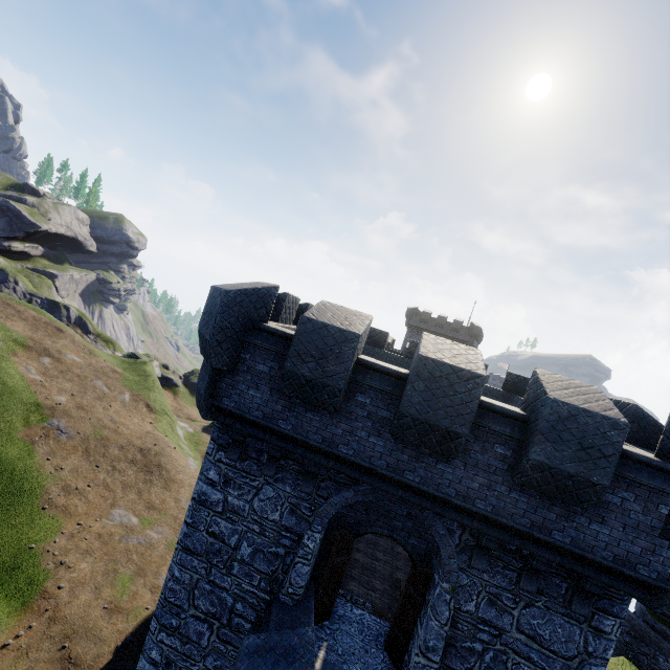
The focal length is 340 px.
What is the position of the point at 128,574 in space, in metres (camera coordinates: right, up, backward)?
(-11.73, -13.57, -19.00)

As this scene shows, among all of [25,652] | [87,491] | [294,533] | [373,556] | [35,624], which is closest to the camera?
[294,533]

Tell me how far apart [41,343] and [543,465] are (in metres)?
45.3

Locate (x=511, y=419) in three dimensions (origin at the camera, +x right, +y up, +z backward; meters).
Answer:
(3.60, -1.72, -6.84)

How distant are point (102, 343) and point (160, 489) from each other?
3489cm

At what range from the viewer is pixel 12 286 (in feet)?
151

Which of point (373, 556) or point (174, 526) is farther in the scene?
point (174, 526)

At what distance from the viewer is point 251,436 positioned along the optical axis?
27.3ft

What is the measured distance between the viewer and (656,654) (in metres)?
20.5

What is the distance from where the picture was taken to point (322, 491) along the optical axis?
793cm

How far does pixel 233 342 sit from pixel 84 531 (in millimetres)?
22153

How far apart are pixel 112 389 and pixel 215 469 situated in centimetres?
3293

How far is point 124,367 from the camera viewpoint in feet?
131

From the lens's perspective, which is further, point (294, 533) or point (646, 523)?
point (294, 533)

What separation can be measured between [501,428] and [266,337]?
539 cm

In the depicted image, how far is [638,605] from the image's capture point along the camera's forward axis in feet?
75.3

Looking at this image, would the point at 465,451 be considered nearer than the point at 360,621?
Yes

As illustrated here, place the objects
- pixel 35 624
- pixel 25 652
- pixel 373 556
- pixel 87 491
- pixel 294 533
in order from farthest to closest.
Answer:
pixel 87 491 → pixel 35 624 → pixel 25 652 → pixel 373 556 → pixel 294 533

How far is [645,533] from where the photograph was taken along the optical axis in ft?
20.5

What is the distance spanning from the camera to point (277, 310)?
402 inches

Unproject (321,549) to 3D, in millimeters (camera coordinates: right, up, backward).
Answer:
(-355, -5801, -9078)

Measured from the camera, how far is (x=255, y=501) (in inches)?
325

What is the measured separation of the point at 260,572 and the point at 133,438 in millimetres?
26911
